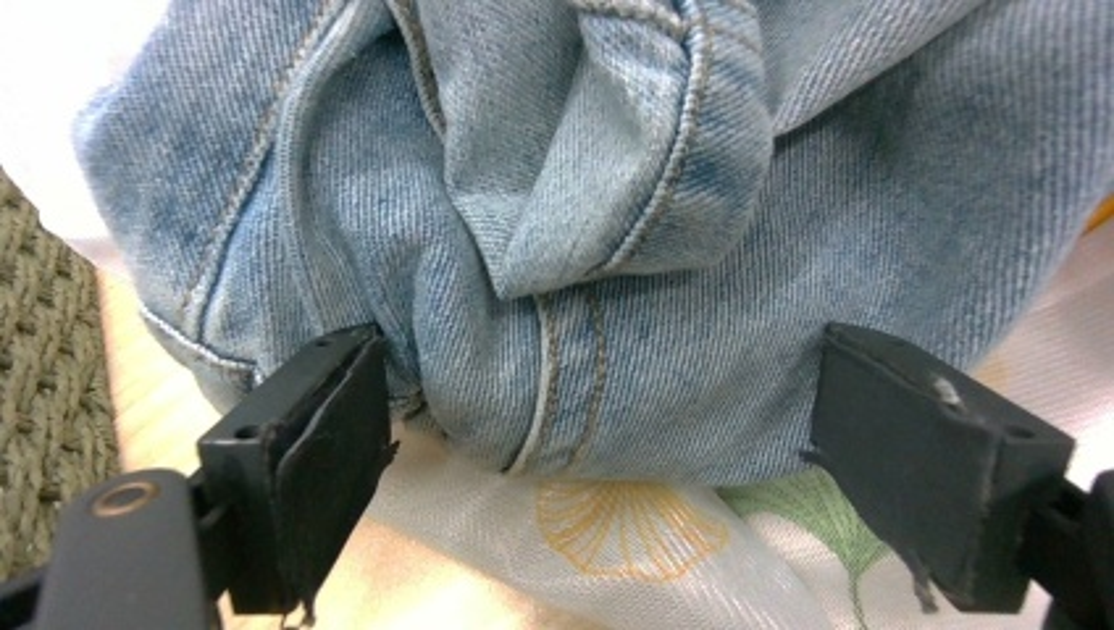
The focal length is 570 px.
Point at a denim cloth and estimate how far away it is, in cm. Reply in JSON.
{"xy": [697, 116], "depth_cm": 7.3}
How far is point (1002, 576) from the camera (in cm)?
6.5
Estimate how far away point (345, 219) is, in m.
0.076
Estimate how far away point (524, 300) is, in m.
0.090
